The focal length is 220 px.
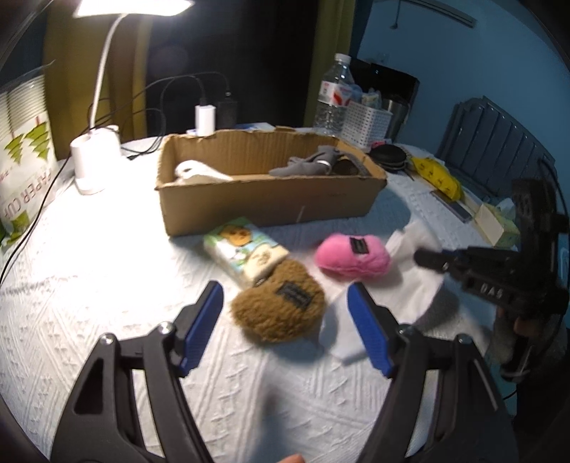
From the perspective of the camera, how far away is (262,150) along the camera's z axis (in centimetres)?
29.9

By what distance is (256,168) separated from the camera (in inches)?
12.29

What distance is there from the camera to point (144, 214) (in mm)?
222

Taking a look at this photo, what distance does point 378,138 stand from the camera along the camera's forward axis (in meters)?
0.518

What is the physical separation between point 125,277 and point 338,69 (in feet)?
1.636

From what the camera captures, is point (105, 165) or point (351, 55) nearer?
point (105, 165)

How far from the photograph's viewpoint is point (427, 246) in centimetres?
18.9

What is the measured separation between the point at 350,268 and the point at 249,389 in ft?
0.430

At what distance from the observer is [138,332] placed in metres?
0.128

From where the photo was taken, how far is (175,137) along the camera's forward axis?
0.238 metres

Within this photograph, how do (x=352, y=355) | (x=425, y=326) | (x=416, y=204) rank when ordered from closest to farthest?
(x=352, y=355), (x=425, y=326), (x=416, y=204)

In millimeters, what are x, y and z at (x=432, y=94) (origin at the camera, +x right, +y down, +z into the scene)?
(1381, -1259, 1366)

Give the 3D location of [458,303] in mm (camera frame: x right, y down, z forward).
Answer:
(216, 90, 192)

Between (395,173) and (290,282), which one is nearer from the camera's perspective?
(290,282)

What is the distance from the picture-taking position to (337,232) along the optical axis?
0.255m

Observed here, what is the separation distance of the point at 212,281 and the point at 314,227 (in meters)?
0.164

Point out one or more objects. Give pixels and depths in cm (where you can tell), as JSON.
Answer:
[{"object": "white textured cloth", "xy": [89, 303]}, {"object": "water bottle", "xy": [333, 95]}, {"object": "pink plush toy", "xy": [351, 256], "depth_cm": 18.4}, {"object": "tissue pack", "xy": [246, 249], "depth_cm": 18.0}, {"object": "yellow packet", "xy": [436, 176], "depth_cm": 40.5}, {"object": "brown plush toy", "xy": [278, 306], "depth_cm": 13.9}]

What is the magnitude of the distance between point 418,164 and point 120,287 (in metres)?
0.590
